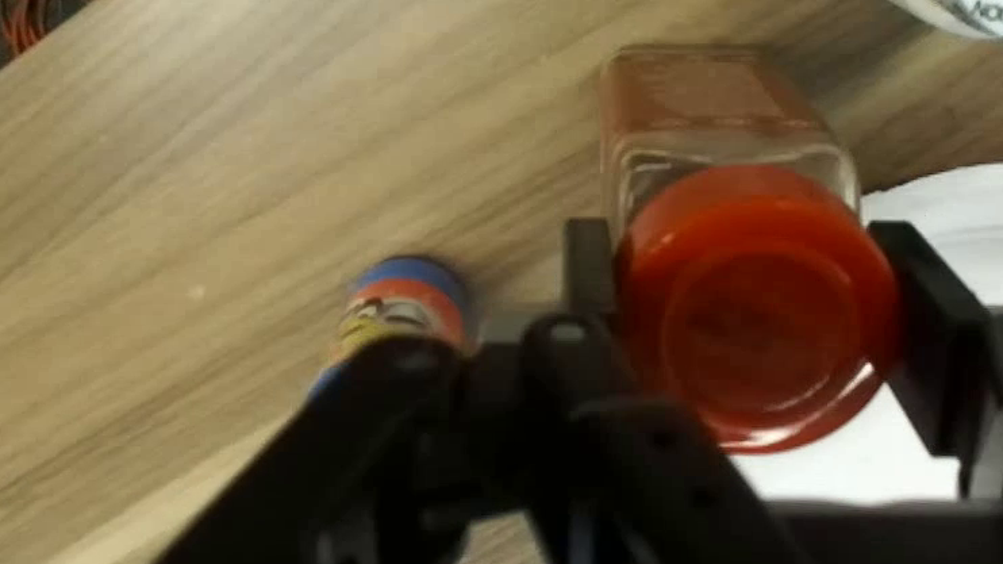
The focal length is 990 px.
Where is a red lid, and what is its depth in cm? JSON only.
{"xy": [757, 314], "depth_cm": 14.7}
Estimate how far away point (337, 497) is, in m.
0.094
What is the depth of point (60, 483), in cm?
28.9
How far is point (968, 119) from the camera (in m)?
0.253
